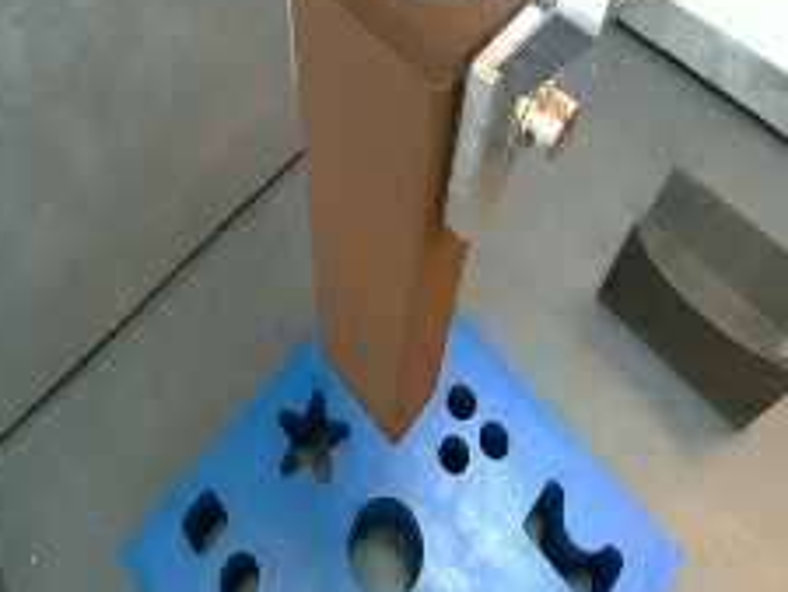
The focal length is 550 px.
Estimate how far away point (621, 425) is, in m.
0.39
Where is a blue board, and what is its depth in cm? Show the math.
Location: (534, 562)
Edges: (166, 499), (632, 499)
Span in the image = 632 - 166 = 466 px
True span ≈ 27.0 cm
Distance = focal length * true span / span in the image = 550 * 27.0 / 466 = 31.9 cm
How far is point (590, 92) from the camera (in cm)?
52.8
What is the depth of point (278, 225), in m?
0.46
